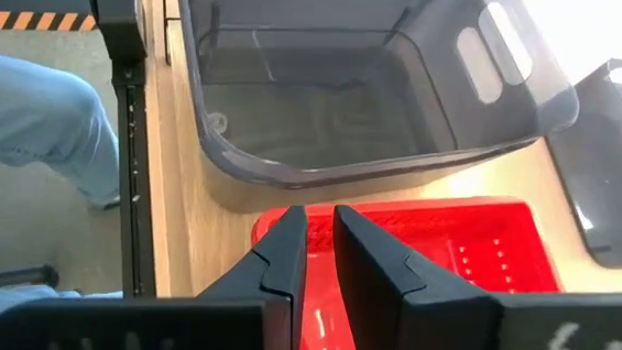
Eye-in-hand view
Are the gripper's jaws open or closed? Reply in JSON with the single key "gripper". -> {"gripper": "open"}
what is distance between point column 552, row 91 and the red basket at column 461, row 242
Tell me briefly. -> 101 millimeters
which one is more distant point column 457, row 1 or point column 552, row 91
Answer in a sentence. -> Point column 457, row 1 is farther.
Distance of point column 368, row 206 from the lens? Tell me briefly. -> Around 175 millimeters.
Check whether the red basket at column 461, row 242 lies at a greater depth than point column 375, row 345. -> yes
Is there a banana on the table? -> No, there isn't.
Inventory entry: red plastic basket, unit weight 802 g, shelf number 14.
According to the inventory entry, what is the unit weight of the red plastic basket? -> The red plastic basket has a listed unit weight of 802 g.
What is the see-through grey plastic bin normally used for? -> Storing or carrying items
